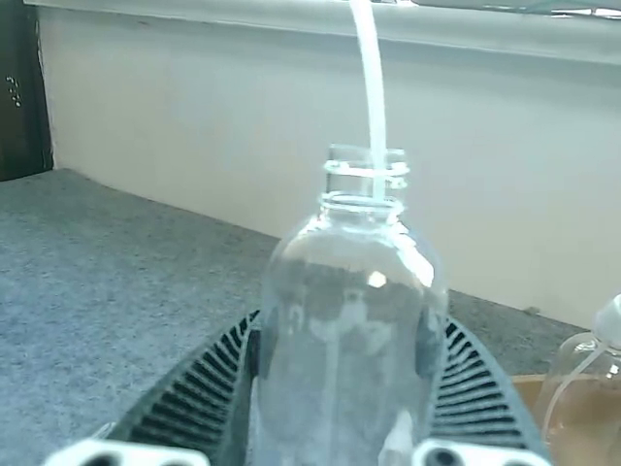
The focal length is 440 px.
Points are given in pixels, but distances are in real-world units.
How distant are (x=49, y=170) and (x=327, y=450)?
78.6 centimetres

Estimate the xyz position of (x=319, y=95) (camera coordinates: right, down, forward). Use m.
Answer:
(-0.002, -0.153, 0.484)

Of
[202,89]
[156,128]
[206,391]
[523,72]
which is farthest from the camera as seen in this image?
[156,128]

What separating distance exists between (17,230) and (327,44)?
410 mm

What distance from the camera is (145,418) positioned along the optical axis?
0.076m

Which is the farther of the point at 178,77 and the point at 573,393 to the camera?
the point at 178,77

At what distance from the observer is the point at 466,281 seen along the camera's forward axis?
0.474 m

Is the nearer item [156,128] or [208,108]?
[208,108]

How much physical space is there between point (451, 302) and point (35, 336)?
14.78 inches

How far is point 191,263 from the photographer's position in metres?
0.475

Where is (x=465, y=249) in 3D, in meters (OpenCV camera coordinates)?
(0.152, 0.016, 0.464)

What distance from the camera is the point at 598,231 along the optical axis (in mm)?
405

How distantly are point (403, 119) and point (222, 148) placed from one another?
0.240 metres

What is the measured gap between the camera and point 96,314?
0.376m

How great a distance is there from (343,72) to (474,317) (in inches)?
11.28

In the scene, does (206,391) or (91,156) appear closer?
(206,391)

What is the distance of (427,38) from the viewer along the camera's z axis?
414 mm

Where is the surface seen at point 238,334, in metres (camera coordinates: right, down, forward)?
(-0.020, 0.024, 0.105)

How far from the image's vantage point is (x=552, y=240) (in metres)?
0.424

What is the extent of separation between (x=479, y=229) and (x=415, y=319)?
1.274ft

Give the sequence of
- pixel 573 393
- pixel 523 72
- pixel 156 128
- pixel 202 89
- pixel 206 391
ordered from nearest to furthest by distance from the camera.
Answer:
pixel 206 391, pixel 573 393, pixel 523 72, pixel 202 89, pixel 156 128

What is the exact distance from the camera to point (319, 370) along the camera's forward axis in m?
0.094

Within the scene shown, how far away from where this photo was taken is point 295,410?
0.097 metres
